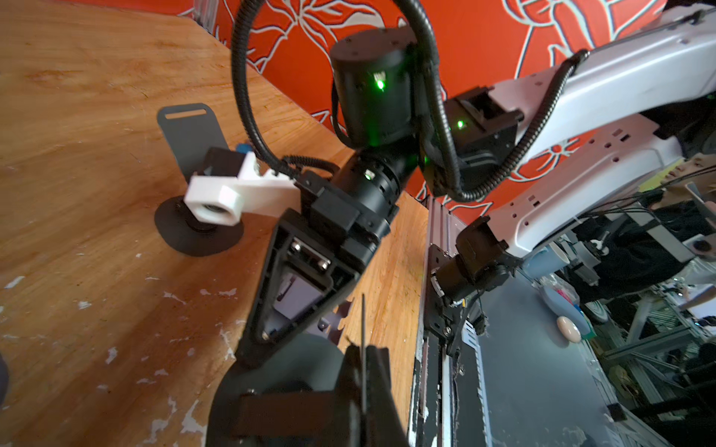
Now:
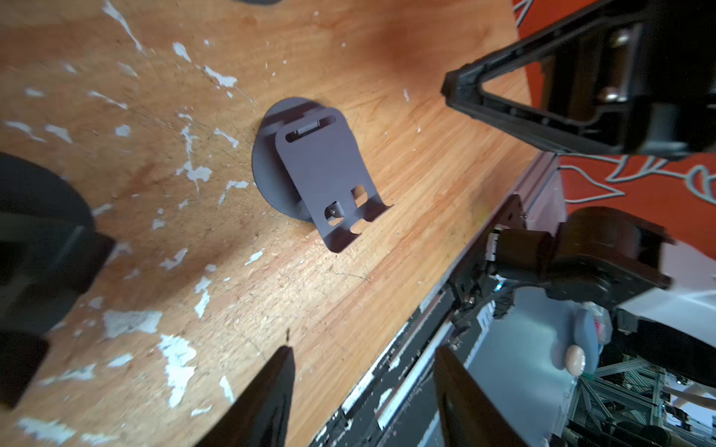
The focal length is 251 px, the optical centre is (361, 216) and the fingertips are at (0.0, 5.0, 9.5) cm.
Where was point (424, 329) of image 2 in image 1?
[431, 373]
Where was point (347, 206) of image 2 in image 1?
[330, 317]
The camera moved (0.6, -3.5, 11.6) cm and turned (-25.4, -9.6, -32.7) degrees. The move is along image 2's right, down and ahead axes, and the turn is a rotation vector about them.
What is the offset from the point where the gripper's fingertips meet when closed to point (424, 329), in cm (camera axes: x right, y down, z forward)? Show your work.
Same point in image 1: (431, 373)
Lens distortion: small
With the camera's turn undone = (431, 373) rotated by (25.4, 9.6, 32.7) degrees = (405, 273)
Parallax in y = 273 - 329 = -56 px
Pixels from centre = 273 - 216 = 57 px
Depth = (focal length * move down - pixels from centre * move ahead) / parallax = (251 * (-3.5) - 57 * 11.6) / (-56) = (-878.5 - 661.2) / (-56) = -1539.7 / (-56) = 27.5 cm
Right of the camera: about 6.9 cm
Down from the camera: about 11.7 cm
Offset = (right, down, depth) - fingertips = (6.9, 11.7, 27.5) - (0.0, 5.0, 9.5) = (6.9, 6.7, 18.0) cm
Would the fingertips close on that exact spot? no
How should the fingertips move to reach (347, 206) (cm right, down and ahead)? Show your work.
Same point in image 1: (330, 317)
Lens distortion: small, but non-square pixels can throw off triangulation
Depth: about 18.4 cm
Right of the camera = (x - centre x) * depth / focal length = (347 - 361) * 18.4 / 251 = -1.0 cm
Down from the camera = (y - centre y) * depth / focal length = (206 - 216) * 18.4 / 251 = -0.7 cm
Offset = (right, down, depth) - fingertips = (-1.0, -0.7, 18.4) - (0.0, 5.0, 9.5) = (-1.0, -5.7, 8.9) cm
Would the fingertips close on that exact spot? no
